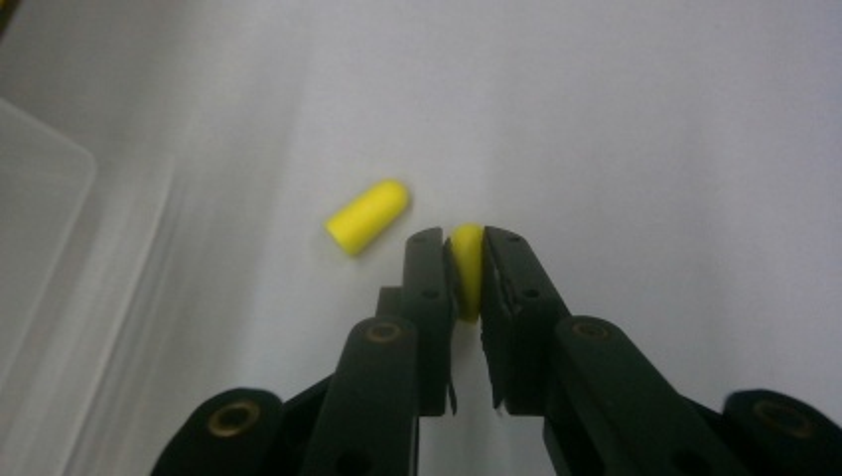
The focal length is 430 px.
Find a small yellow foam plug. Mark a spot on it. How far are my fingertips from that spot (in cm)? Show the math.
Where the fingertips would meet: at (460, 262), depth ≈ 11.2 cm
Small yellow foam plug: at (354, 225), depth ≈ 11.7 cm
Ahead = object depth - fingertip depth = 11.7 - 11.2 = 0.5 cm
Right of the fingertips ≈ -2.8 cm
Down from the fingertips ≈ -1.0 cm
Total distance = sqrt(ahead^2 + right^2 + down^2) = sqrt(0.5^2 + (-2.8)^2 + (-1.0)^2) = 3.0 cm
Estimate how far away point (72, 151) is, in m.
0.137
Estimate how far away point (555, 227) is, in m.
0.124
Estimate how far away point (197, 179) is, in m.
0.133
